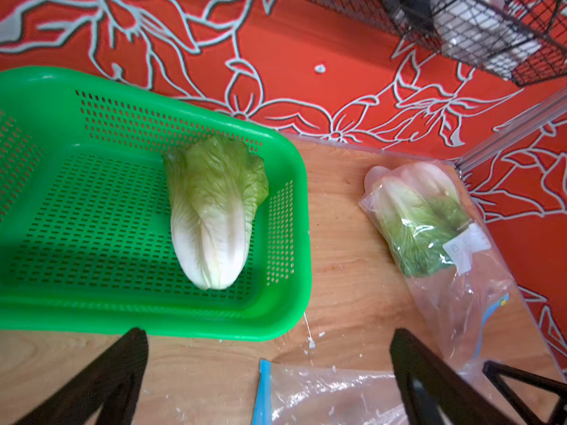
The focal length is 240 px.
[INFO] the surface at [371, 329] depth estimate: 39 cm
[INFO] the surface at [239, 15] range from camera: 32 cm
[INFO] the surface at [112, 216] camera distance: 31 cm
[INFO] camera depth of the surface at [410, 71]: 45 cm
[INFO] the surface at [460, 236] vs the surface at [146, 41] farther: The surface at [460, 236]
